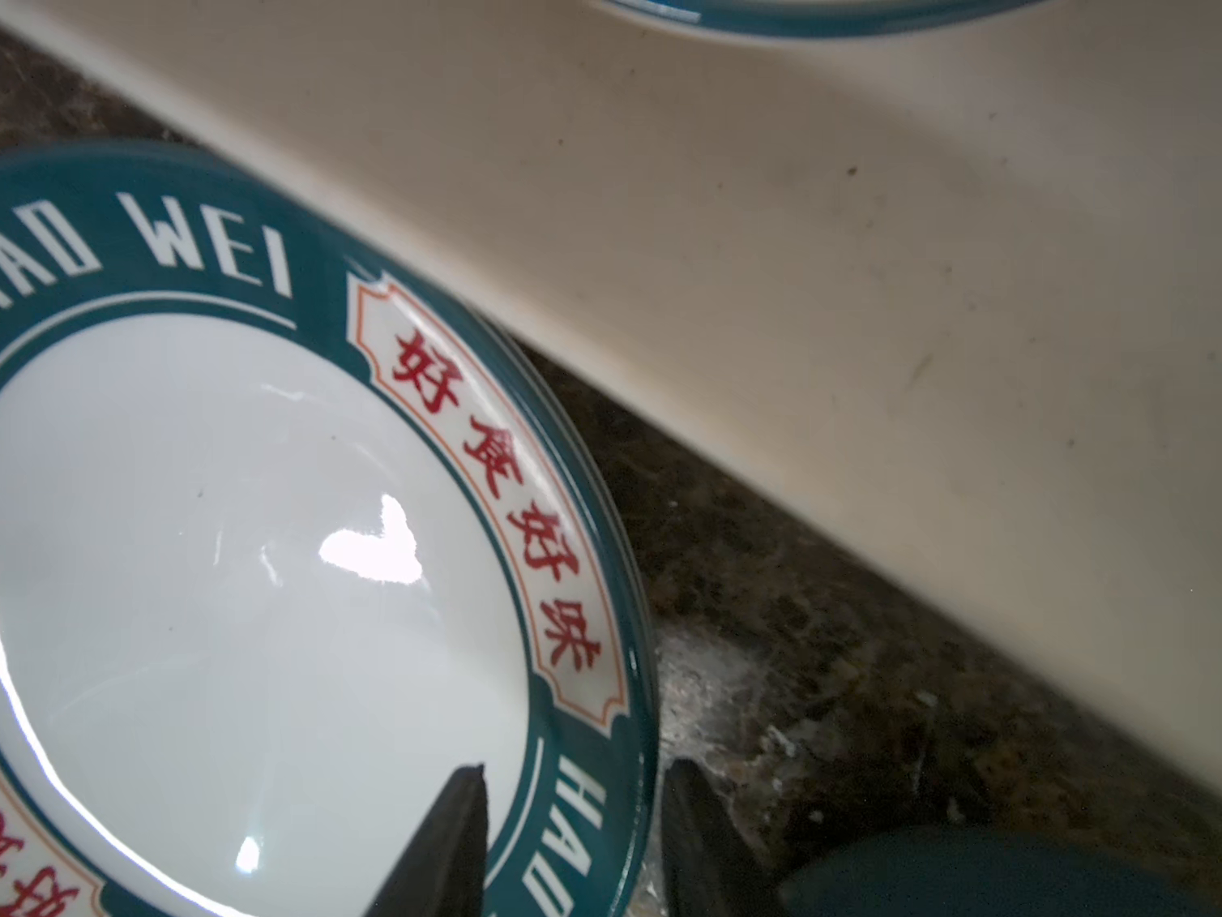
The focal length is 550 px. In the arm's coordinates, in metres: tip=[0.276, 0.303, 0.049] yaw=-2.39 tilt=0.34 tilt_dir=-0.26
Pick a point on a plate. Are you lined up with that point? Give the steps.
Plate: pixel (228, 569)
Where the gripper would land: (583, 740)
Offset right in the picture ≈ -0.084 m
Offset up in the picture ≈ 0.025 m
Picture right, in the arm's axes = (cos(yaw), sin(yaw)) = (cos(-2.39), sin(-2.39)) = (-0.731, -0.683)
Picture up, in the arm's axes = (-sin(yaw), cos(yaw)) = (0.683, -0.731)
Move = offset right * picture right + offset up * picture up = -0.084 * (-0.731, -0.683) + 0.025 * (0.683, -0.731) = (0.078, 0.039) m
Goal = tip + move = (0.276, 0.303) + (0.078, 0.039) = (0.354, 0.342) m
Distance to move = sqrt(0.078^2 + 0.039^2) = 0.087 m
Lined up (within 0.02 m)? 0.087 >= 0.02, so no
